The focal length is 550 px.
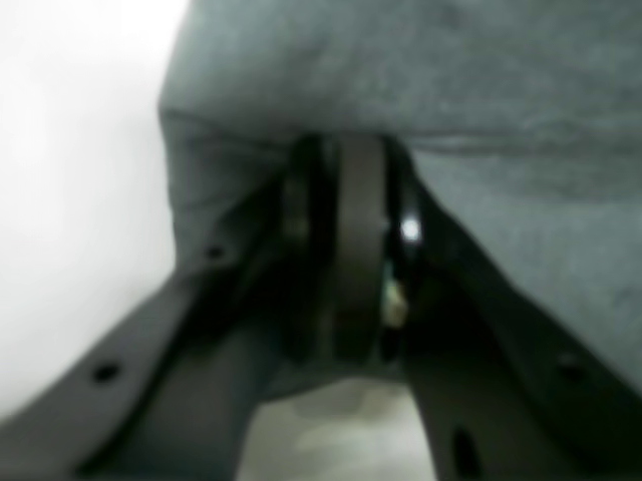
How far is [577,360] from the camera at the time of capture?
67 millimetres

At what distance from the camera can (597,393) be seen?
6.1 cm

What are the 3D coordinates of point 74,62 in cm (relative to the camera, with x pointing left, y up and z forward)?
(4.5, 3.3, 9.9)

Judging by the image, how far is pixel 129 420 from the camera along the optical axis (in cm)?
6.0

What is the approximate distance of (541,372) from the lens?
64mm

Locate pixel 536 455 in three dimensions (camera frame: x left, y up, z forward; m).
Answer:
(-0.024, -0.023, 0.060)

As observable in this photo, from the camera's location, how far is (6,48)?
9.3 centimetres

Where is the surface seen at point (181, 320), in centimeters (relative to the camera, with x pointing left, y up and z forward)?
(1.8, -1.0, 7.4)

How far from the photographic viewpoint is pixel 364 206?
92 millimetres

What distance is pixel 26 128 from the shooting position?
0.337 ft

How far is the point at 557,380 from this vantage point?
0.063 metres

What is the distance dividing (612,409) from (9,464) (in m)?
0.061

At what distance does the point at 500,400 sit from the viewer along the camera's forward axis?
0.223 feet
